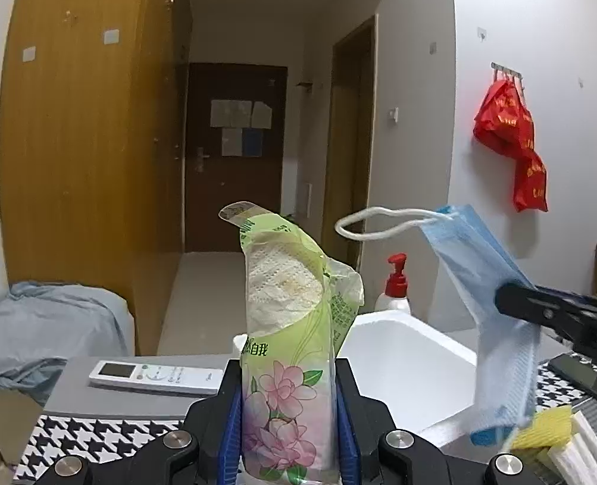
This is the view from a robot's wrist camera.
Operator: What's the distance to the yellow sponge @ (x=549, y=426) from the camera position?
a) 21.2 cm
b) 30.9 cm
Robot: b)
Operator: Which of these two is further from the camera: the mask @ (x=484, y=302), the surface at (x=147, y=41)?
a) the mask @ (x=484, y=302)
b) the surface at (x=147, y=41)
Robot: b)
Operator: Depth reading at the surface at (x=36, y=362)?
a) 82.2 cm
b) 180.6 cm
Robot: a)
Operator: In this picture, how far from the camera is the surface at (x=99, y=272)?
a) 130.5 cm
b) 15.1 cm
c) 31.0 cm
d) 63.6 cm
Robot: a)
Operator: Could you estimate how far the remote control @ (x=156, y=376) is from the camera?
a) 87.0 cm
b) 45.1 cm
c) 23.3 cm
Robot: b)
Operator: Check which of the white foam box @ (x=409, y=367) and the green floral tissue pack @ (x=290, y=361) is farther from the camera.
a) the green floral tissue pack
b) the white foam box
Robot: b)
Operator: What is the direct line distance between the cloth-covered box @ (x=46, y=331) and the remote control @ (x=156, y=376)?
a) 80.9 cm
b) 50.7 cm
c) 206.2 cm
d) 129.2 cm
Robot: a)
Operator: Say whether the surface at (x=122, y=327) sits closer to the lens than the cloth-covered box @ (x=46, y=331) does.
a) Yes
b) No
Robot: b)
